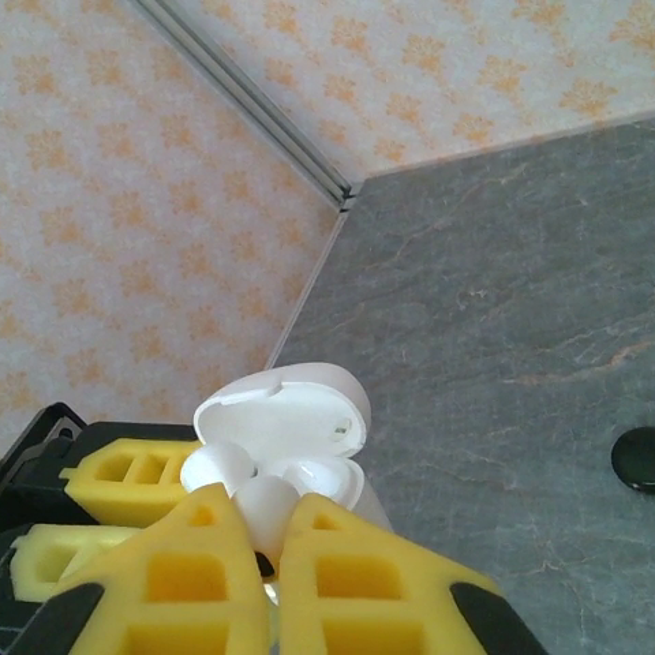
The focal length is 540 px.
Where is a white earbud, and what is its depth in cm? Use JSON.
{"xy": [224, 463], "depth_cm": 11.1}
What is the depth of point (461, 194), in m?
0.694
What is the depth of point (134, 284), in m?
0.757
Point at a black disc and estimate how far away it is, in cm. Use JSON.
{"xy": [652, 460], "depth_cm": 37.8}
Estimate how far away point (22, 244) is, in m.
0.667
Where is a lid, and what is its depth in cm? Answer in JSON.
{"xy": [298, 410], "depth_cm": 11.6}
